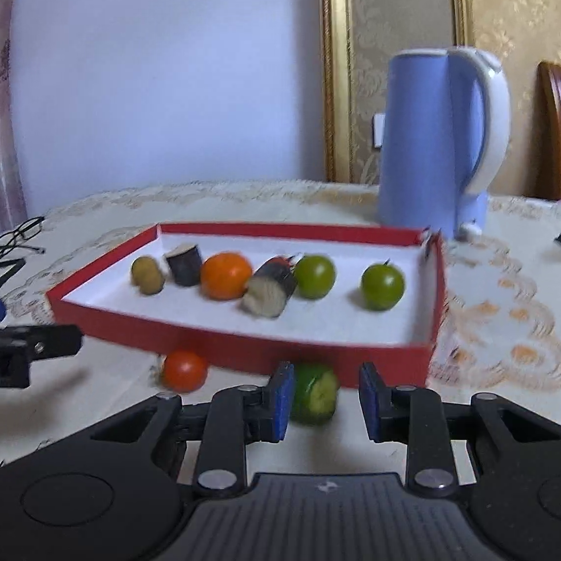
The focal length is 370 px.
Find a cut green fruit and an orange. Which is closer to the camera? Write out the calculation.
Cut green fruit: at (312, 402), depth ≈ 17.3 cm
Orange: at (227, 273), depth ≈ 29.4 cm
Compare the depths: 17.3 < 29.4
Closer: cut green fruit
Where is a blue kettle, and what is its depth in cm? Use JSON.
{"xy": [447, 99], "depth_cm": 36.8}
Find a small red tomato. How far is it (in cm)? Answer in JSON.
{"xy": [183, 373], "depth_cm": 19.9}
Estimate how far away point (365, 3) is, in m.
0.766
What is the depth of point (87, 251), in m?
0.438
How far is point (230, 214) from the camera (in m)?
0.549
